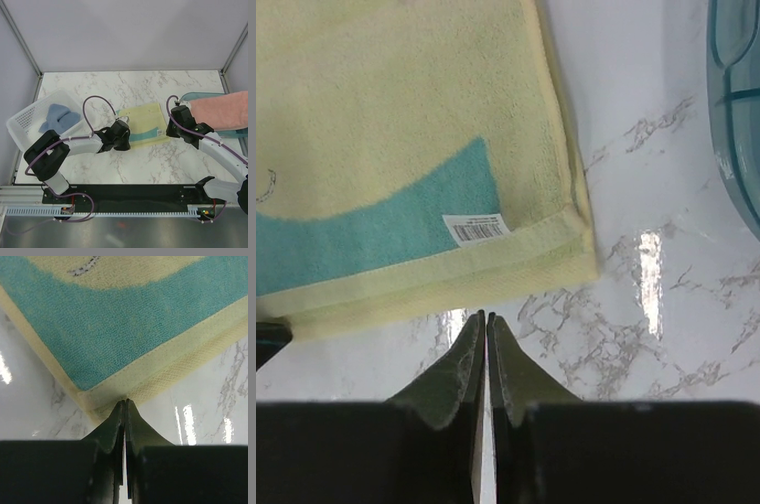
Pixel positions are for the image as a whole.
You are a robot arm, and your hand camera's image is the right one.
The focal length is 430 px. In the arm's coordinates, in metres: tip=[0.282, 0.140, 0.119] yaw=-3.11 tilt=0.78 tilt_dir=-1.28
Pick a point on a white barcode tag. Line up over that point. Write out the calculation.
White barcode tag: pixel (477, 228)
Going straight down, the gripper lands at: (533, 279)
Gap right in the image ≈ -0.033 m
Gap up in the image ≈ 0.029 m
Image right, in the arm's axes = (cos(yaw), sin(yaw)) = (cos(-3.11), sin(-3.11)) = (-1.000, -0.032)
Image up, in the arm's axes = (-sin(yaw), cos(yaw)) = (0.032, -1.000)
Move = gap right * image right + gap up * image up = -0.033 * (-1.000, -0.032) + 0.029 * (0.032, -1.000) = (0.034, -0.028) m
Goal = tip + move = (0.282, 0.140) + (0.034, -0.028) = (0.316, 0.112) m
Distance to move = sqrt(0.034^2 + (-0.028)^2) = 0.044 m
Already lined up (within 0.02 m)? 0.044 >= 0.02, so no
